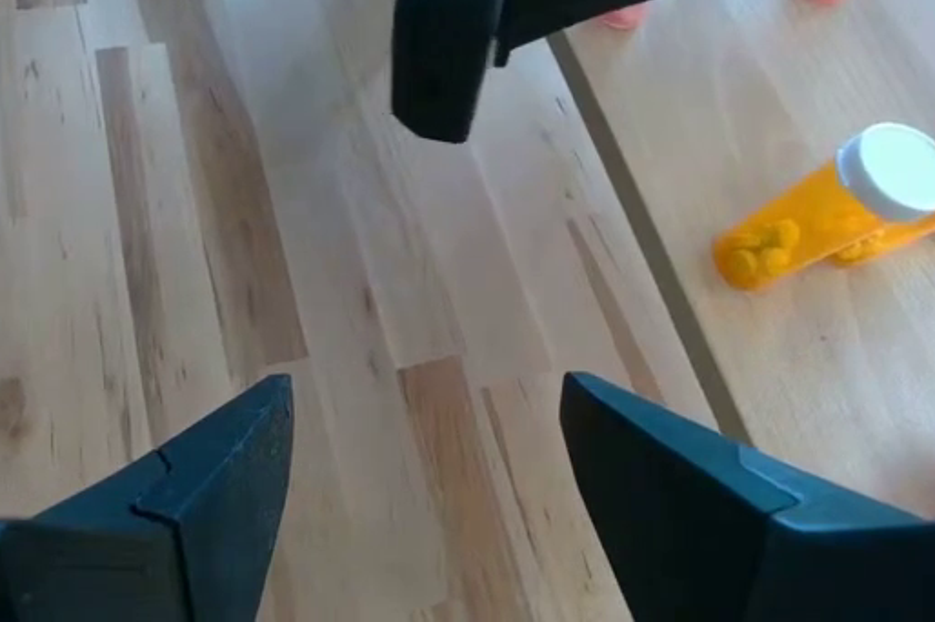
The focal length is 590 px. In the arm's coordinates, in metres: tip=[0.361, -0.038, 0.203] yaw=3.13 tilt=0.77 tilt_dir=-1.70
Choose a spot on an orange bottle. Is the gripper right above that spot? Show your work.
Orange bottle: pixel (834, 204)
Spot straight below the gripper: (354, 495)
Gap right in the image ≈ 0.119 m
Gap up in the image ≈ 0.061 m
Image right, in the arm's axes = (cos(yaw), sin(yaw)) = (cos(3.13), sin(3.13)) = (-1.000, 0.012)
Image up, in the arm's axes = (-sin(yaw), cos(yaw)) = (-0.012, -1.000)
Move = gap right × image right + gap up × image up = 0.119 × (-1.000, 0.012) + 0.061 × (-0.012, -1.000) = (-0.120, -0.060) m
New position = tip + move = (0.361, -0.038) + (-0.120, -0.060) = (0.241, -0.098) m
Length of the move = √((-0.120)² + (-0.060)²) = 0.134 m
Lined up (within 0.02 m)? 0.134 ≥ 0.02, so no
